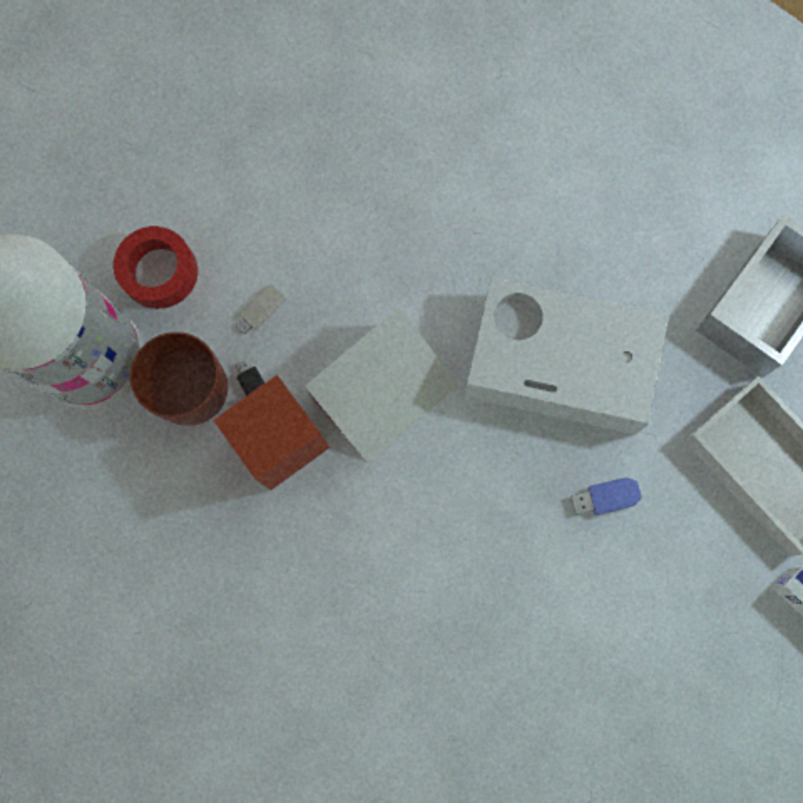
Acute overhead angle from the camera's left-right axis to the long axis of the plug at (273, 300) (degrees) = 47
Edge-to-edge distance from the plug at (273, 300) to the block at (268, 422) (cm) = 4.8
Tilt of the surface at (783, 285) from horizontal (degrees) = 0
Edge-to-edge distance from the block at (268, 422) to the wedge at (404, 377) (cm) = 0.9
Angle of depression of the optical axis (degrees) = 79
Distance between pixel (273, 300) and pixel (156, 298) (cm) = 7.4
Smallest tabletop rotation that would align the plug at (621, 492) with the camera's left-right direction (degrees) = 13
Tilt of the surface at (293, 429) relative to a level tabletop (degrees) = 0
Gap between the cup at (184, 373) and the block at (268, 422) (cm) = 1.5
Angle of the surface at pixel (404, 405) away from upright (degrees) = 52
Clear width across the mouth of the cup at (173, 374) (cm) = 5.1
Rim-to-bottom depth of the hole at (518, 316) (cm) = 1.5
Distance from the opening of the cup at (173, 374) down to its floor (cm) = 3.3
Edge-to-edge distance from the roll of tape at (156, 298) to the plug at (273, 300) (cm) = 3.7
